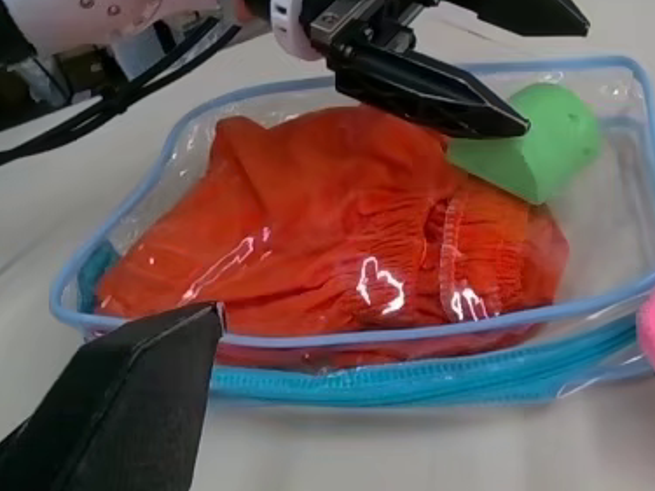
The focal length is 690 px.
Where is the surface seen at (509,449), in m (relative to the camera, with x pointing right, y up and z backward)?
(0.058, -0.066, -0.215)

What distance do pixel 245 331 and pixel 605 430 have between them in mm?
130

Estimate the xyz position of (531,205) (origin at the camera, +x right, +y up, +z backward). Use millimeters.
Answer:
(80, 16, -262)

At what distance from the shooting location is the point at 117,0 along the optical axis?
282 mm

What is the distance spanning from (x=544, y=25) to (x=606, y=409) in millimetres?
168

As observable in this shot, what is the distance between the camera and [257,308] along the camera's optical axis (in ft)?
0.843

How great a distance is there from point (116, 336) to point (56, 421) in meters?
0.017

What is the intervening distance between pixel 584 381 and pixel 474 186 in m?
0.088

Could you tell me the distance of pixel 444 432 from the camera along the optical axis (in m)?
0.227

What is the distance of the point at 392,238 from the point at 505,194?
50 mm

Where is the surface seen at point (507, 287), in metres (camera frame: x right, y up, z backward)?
(0.063, -0.015, -0.237)

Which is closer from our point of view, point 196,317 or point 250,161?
point 196,317

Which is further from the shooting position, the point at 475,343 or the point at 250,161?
the point at 250,161

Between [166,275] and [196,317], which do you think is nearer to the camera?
[196,317]

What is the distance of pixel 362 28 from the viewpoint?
9.99 inches

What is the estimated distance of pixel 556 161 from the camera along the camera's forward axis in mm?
260

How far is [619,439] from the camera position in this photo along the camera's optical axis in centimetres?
20.7

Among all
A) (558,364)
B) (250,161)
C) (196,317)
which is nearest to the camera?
(196,317)

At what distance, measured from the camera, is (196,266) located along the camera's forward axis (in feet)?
0.902

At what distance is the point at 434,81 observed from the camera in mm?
250

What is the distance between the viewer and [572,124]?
0.267 meters

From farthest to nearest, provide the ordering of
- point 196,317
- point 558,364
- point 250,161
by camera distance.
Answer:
point 250,161
point 558,364
point 196,317

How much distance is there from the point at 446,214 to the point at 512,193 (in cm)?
2.9
